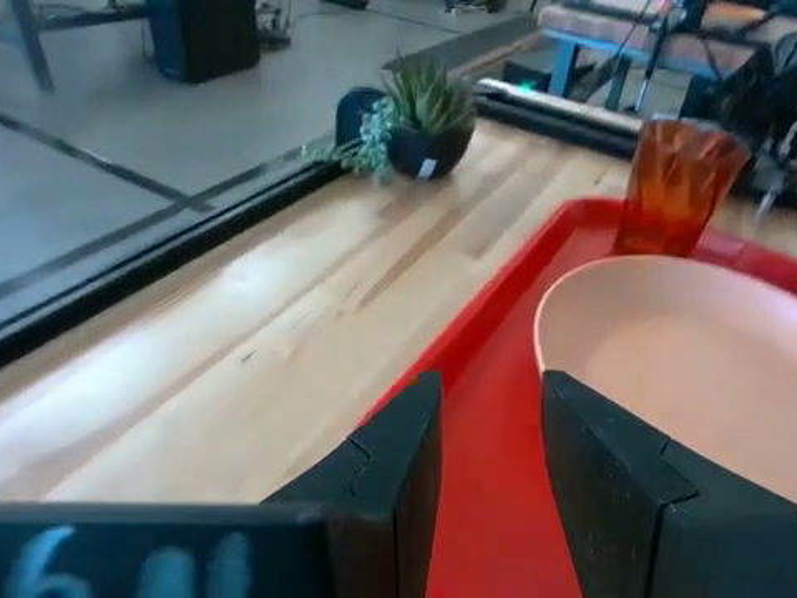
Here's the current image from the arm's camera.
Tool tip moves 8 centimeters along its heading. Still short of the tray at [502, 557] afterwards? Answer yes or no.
yes
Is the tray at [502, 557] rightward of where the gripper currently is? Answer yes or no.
yes
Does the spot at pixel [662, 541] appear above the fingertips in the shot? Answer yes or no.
no
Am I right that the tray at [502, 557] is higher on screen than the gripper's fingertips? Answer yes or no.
no
